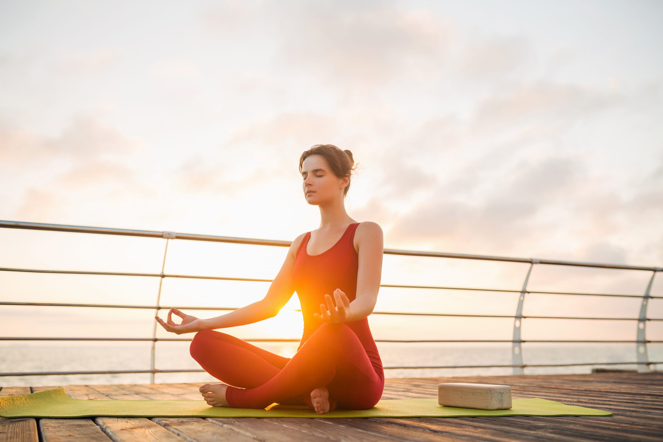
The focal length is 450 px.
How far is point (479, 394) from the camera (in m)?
1.746
